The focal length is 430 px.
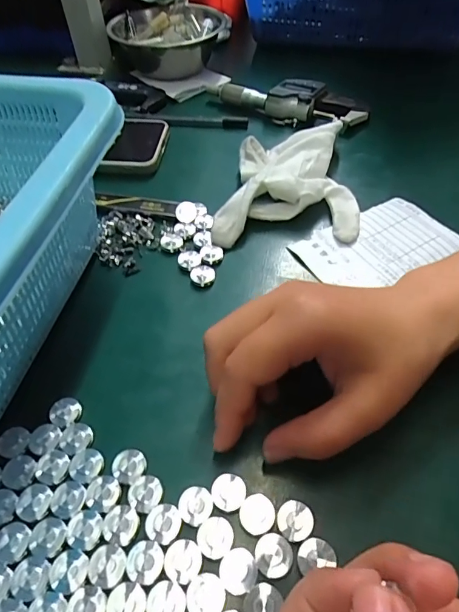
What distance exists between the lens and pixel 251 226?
31.1cm

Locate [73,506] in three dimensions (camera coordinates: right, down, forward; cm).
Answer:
(-7.0, 9.0, 19.8)

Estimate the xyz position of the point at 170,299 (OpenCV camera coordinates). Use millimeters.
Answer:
(-38, -4, 278)

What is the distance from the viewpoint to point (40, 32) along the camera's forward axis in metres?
0.507

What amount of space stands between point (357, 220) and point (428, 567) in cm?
22.7

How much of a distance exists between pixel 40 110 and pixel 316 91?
265mm

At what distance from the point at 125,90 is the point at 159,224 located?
0.215 metres

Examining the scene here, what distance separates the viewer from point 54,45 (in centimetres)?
51.2

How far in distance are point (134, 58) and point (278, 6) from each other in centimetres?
17.7

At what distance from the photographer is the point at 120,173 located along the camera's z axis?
0.360 m

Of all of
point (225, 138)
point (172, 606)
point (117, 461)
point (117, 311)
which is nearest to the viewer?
point (172, 606)

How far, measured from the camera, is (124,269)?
29.4 centimetres

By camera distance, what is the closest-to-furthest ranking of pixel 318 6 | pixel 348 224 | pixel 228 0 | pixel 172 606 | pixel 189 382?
1. pixel 172 606
2. pixel 189 382
3. pixel 348 224
4. pixel 318 6
5. pixel 228 0

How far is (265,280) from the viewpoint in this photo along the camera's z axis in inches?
11.17

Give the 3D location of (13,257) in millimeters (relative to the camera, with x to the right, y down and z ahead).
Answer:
(-112, -25, 224)

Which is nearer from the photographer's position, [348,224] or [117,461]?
[117,461]

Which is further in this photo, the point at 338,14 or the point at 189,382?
the point at 338,14

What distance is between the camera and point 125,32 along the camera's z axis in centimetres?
49.0

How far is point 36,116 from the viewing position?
259 millimetres

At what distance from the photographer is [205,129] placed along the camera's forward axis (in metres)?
0.410

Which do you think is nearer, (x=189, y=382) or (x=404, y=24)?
(x=189, y=382)
